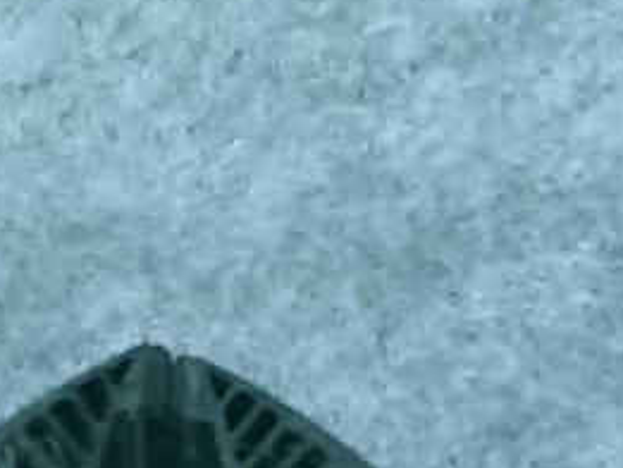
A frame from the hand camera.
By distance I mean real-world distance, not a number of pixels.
Operator: Now find how far the point at (x=187, y=239) is from the point at (x=581, y=462). Tell me briefly.
Robot: My estimate is 63 millimetres.
Operator: What is the Euclidean distance between the point at (x=600, y=75) and the point at (x=571, y=368)? Tell me briefly.
Robot: 43 millimetres
Operator: Checking: how far is the point at (x=464, y=204) from my camera right now? Tell me briefly.
Robot: Maybe 157 millimetres.
Operator: What's the z-distance of the point at (x=581, y=462) from the camera? Tell me briefly.
Robot: About 146 millimetres from the camera.
Operator: Estimate the distance that separates the point at (x=464, y=204) and the point at (x=187, y=182). Tell me briefly.
Robot: Around 42 millimetres.
Operator: In this picture, how far from the camera is the point at (x=571, y=368)? Tell me briefly.
Robot: 149 millimetres or so.
Operator: the depth at the point at (x=600, y=75)? Tell me briefly.
Robot: Close to 158 millimetres.
